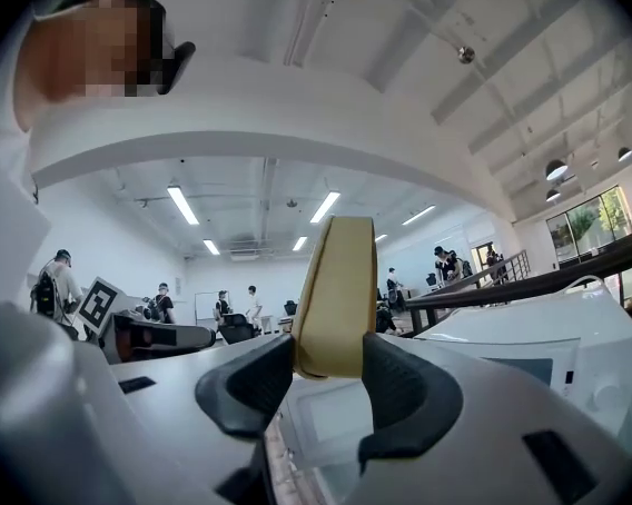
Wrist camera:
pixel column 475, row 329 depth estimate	26.8 cm
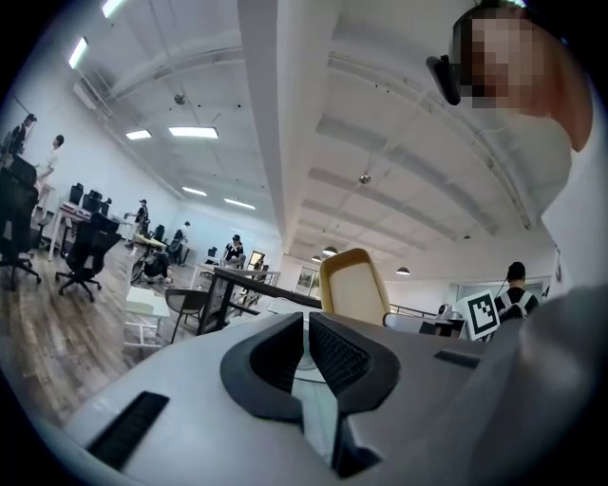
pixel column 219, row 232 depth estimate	499.6 cm
